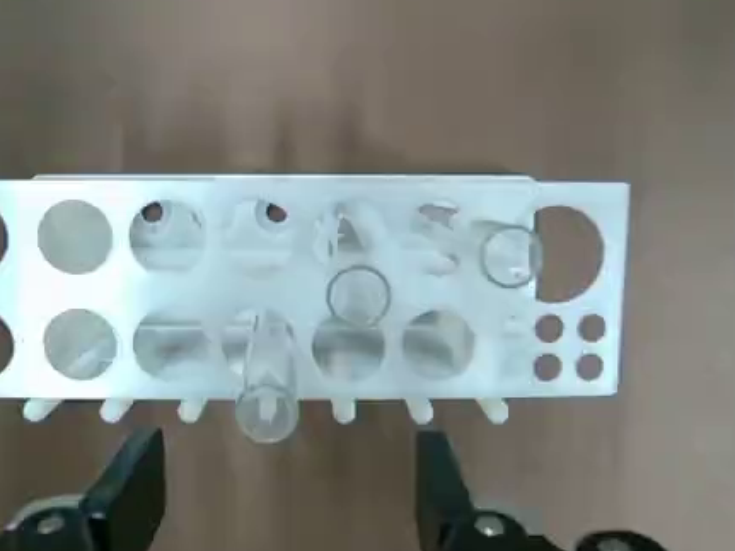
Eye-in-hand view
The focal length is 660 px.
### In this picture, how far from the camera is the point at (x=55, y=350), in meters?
Roughly 0.205 meters.

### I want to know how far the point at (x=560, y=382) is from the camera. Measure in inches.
Roughly 8.5 inches.

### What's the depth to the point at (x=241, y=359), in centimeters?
Roughly 20.7 centimeters.

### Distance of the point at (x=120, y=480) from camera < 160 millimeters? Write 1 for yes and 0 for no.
1

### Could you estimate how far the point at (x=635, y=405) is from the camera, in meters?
Roughly 0.324 meters.

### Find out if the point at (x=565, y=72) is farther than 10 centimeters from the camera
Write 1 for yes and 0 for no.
1

